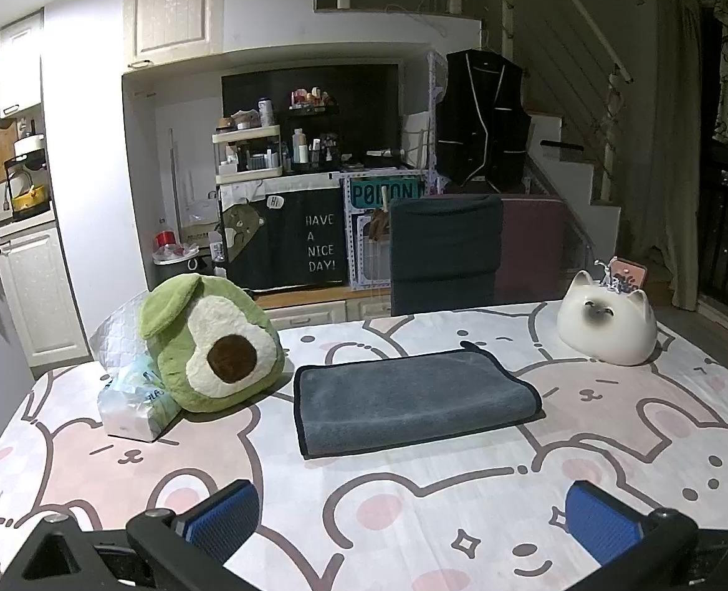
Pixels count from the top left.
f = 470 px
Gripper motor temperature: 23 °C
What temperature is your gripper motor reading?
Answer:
23 °C
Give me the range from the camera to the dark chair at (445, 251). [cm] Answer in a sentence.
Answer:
Its depth is about 147.3 cm.
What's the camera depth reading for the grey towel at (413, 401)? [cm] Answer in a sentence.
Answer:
I'd say 57.7 cm.
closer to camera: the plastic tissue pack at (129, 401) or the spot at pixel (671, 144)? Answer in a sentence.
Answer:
It looks like the plastic tissue pack at (129, 401) is nearer.
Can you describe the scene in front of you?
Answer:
A table with a cartoon-patterned cloth holds an avocado plush beside a pack of tissues, a folded grey cloth in the middle and a white cat-shaped object on the right. Behind it are chairs, shelves with small bottles and jars, and a staircase. Two dark gripper parts with blue pads show at the bottom of the view.
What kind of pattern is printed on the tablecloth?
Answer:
Cartoon animal faces
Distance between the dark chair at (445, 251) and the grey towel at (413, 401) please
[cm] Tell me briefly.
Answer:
Best guess: 95.8 cm.
